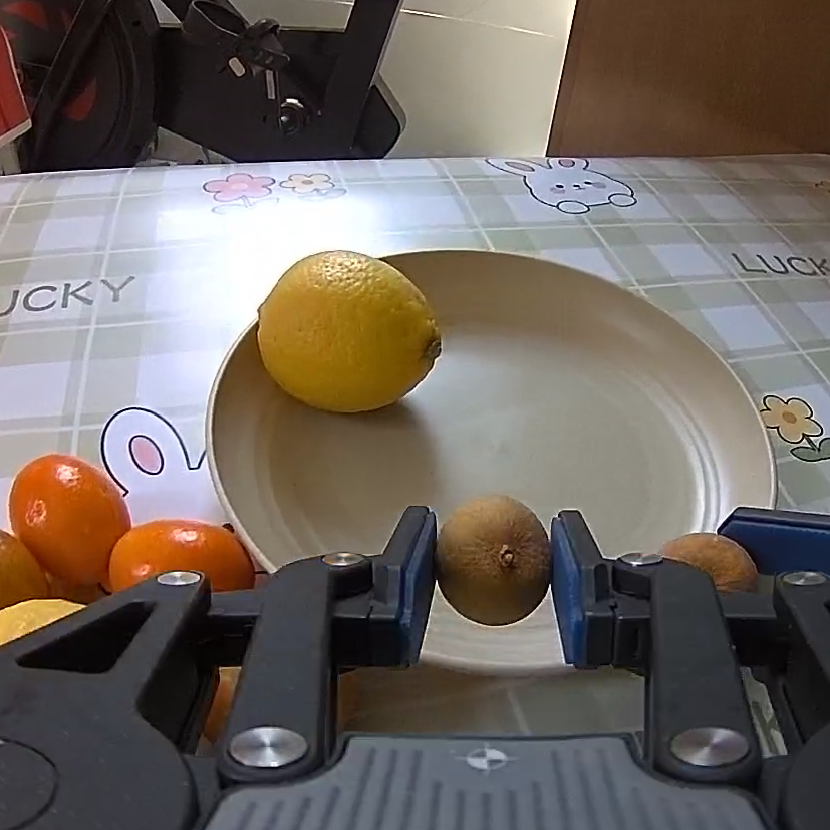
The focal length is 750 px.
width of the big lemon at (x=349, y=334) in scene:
5.7 centimeters.
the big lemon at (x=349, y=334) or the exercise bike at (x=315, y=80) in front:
The big lemon.
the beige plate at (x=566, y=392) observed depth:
29.3 centimeters.
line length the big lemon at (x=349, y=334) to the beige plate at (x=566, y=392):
9.6 centimeters.
